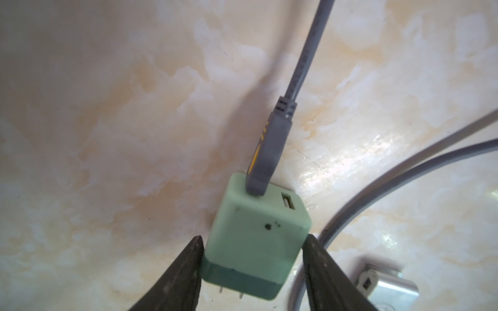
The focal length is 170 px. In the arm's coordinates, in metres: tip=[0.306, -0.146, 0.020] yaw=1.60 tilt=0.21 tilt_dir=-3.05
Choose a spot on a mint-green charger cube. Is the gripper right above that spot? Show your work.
Mint-green charger cube: at (258, 223)
Spot straight below the gripper: (251, 247)
Error right in the picture ≈ 0.003 m
Error up in the picture ≈ 0.028 m
Picture right, in the arm's axes = (cos(yaw), sin(yaw)) = (cos(1.60), sin(1.60)) = (-0.029, 1.000)
Picture up, in the arm's axes = (-sin(yaw), cos(yaw)) = (-1.000, -0.029)
Move = error right × picture right + error up × picture up = 0.003 × (-0.029, 1.000) + 0.028 × (-1.000, -0.029) = (-0.028, 0.002) m
Goal = tip + move = (0.306, -0.146) + (-0.028, 0.002) = (0.278, -0.144) m
Length of the move = √((-0.028)² + 0.002²) = 0.028 m
Lined up (within 0.02 m)? 0.028 ≥ 0.02, so no
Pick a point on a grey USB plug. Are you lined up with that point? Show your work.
Grey USB plug: at (267, 150)
Spot straight below the gripper: (251, 247)
Error right in the picture ≈ 0.007 m
Error up in the picture ≈ 0.055 m
Picture right, in the arm's axes = (cos(yaw), sin(yaw)) = (cos(1.60), sin(1.60)) = (-0.029, 1.000)
Picture up, in the arm's axes = (-sin(yaw), cos(yaw)) = (-1.000, -0.029)
Move = error right × picture right + error up × picture up = 0.007 × (-0.029, 1.000) + 0.055 × (-1.000, -0.029) = (-0.055, 0.005) m
Goal = tip + move = (0.306, -0.146) + (-0.055, 0.005) = (0.251, -0.141) m
Length of the move = √((-0.055)² + 0.005²) = 0.055 m
Lined up (within 0.02 m)? 0.055 ≥ 0.02, so no
